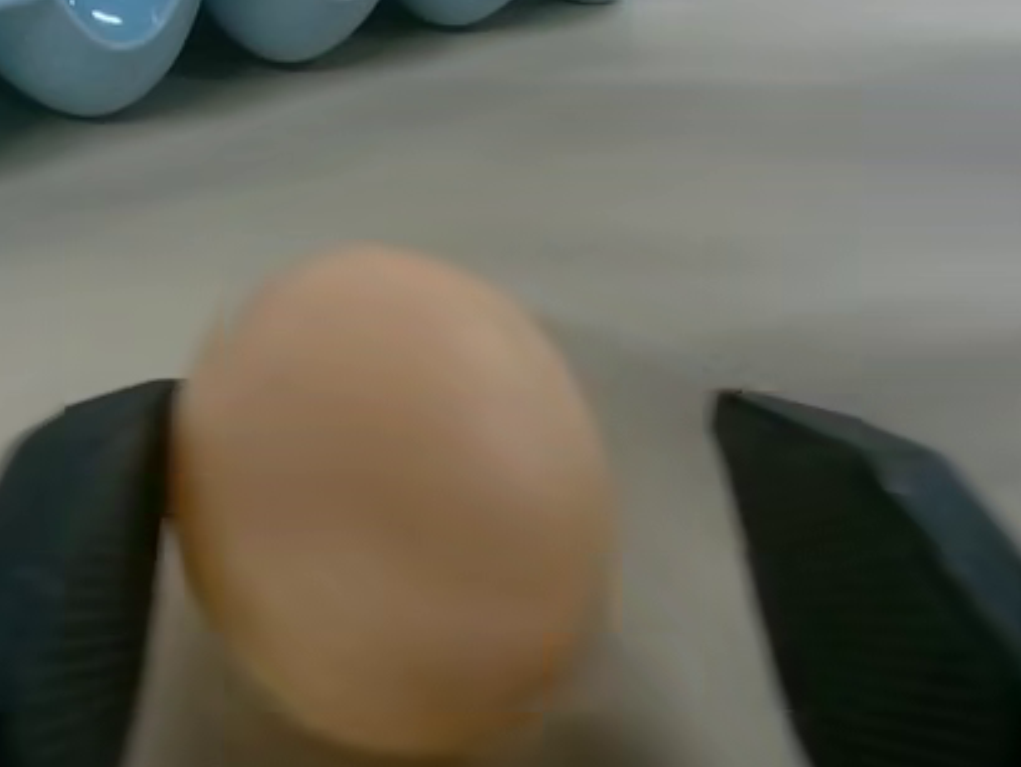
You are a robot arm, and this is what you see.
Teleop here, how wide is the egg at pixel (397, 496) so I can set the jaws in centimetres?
4.1 cm
